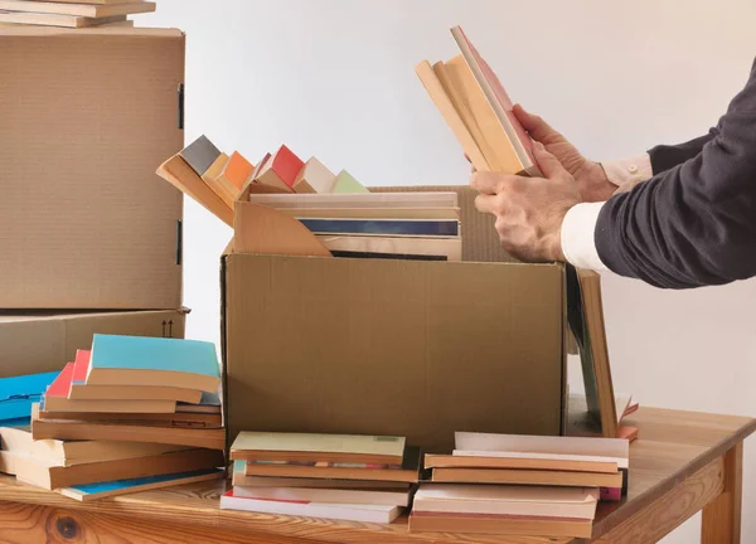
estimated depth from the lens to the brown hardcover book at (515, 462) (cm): 142.7
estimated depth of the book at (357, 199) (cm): 160.1
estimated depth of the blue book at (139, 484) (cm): 155.2
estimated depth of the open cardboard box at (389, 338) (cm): 156.1
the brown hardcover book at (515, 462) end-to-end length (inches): 7.4
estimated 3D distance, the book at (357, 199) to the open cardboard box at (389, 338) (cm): 16.1
